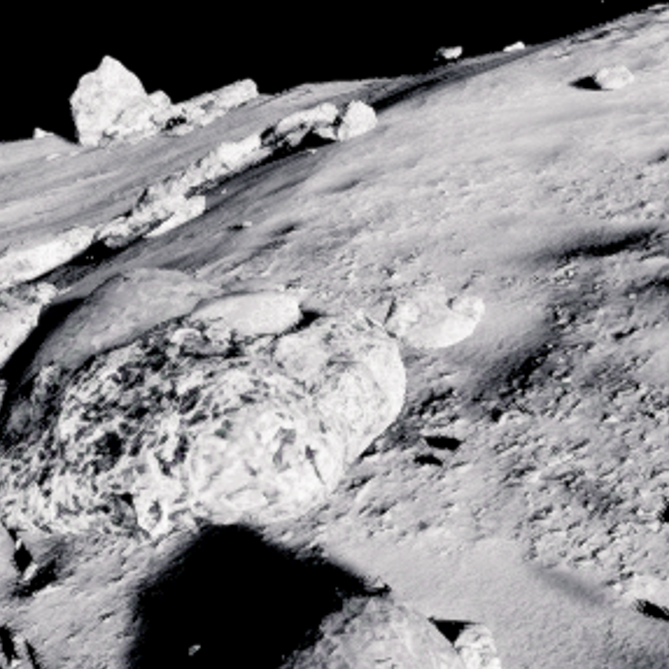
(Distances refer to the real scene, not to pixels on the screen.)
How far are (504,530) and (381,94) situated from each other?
18.1 metres

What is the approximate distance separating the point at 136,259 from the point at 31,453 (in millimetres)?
4846

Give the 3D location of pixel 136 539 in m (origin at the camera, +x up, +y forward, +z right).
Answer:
(-0.91, 3.15, -0.88)

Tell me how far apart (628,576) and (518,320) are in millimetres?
2490

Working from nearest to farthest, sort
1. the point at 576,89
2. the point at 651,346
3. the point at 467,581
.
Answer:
the point at 467,581
the point at 651,346
the point at 576,89

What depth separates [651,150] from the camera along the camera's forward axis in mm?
8140

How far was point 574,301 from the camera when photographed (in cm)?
543

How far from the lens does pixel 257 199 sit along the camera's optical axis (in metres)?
9.09

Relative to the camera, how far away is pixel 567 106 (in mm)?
10305

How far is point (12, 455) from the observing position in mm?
3864

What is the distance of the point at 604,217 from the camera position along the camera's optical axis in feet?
21.8

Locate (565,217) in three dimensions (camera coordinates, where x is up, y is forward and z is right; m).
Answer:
(0.96, 6.74, 1.97)

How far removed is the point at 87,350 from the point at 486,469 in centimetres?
236

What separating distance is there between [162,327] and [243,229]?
3.68 metres

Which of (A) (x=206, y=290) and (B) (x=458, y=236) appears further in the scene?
(B) (x=458, y=236)

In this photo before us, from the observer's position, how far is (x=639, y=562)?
3.13m

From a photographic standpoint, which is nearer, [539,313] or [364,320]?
[364,320]

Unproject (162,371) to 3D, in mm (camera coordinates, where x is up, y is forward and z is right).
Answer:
(-200, 3678, -866)

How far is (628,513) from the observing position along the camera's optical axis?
342 centimetres

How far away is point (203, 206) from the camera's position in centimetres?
951

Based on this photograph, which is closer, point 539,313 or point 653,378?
point 653,378

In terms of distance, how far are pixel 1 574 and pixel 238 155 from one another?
9.36m

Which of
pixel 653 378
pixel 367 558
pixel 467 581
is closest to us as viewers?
pixel 467 581
